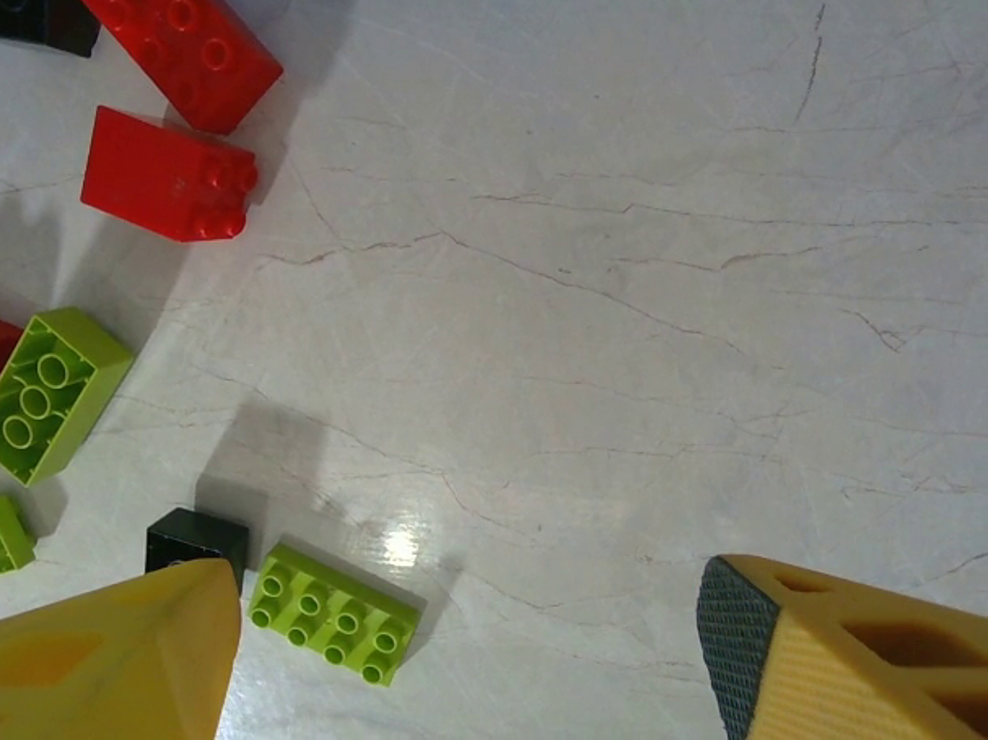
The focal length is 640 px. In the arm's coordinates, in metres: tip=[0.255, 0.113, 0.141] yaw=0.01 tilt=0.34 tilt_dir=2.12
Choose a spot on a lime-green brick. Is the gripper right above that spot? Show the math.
Lime-green brick: pixel (64, 373)
Where the gripper would land: (534, 390)
Error right in the picture ≈ -0.177 m
Error up in the picture ≈ 0.003 m
Picture right, in the arm's axes = (cos(yaw), sin(yaw)) = (cos(0.01), sin(0.01)) = (1.000, 0.010)
Picture up, in the arm's axes = (-sin(yaw), cos(yaw)) = (-0.010, 1.000)
Move = error right * picture right + error up * picture up = -0.177 * (1.000, 0.010) + 0.003 * (-0.010, 1.000) = (-0.177, 0.001) m
Goal = tip + move = (0.255, 0.113) + (-0.177, 0.001) = (0.078, 0.114) m
Distance to move = sqrt((-0.177)^2 + 0.001^2) = 0.177 m
Lined up (within 0.02 m)? 0.177 >= 0.02, so no
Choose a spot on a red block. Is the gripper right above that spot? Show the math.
Red block: pixel (161, 8)
Where the gripper would land: (534, 390)
Error right in the picture ≈ -0.115 m
Error up in the picture ≈ 0.123 m
Picture right, in the arm's axes = (cos(yaw), sin(yaw)) = (cos(0.01), sin(0.01)) = (1.000, 0.010)
Picture up, in the arm's axes = (-sin(yaw), cos(yaw)) = (-0.010, 1.000)
Move = error right * picture right + error up * picture up = -0.115 * (1.000, 0.010) + 0.123 * (-0.010, 1.000) = (-0.116, 0.122) m
Goal = tip + move = (0.255, 0.113) + (-0.116, 0.122) = (0.139, 0.235) m
Distance to move = sqrt((-0.116)^2 + 0.122^2) = 0.168 m
Lined up (within 0.02 m)? 0.168 >= 0.02, so no
